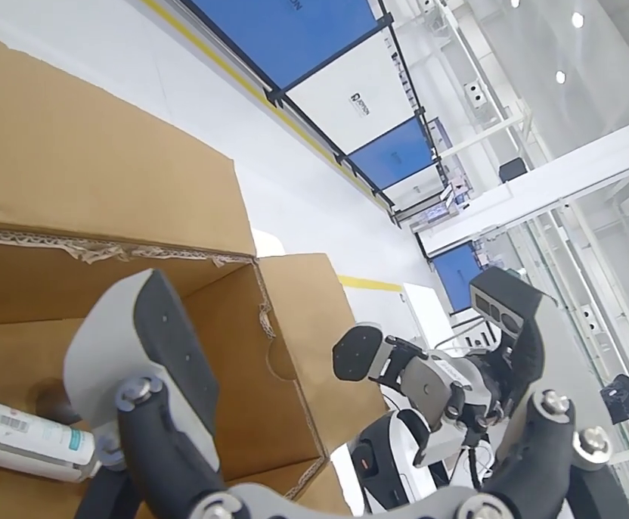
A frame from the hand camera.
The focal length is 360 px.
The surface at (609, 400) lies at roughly 1.51 m from the camera.
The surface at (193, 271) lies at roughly 0.37 m from the camera.
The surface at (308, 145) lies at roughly 3.52 m from the camera.
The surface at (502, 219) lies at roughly 5.36 m from the camera.
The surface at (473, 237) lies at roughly 5.63 m from the camera.
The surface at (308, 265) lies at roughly 0.45 m from the camera.
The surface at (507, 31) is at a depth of 6.03 m.
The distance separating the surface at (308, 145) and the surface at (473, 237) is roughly 3.44 m.
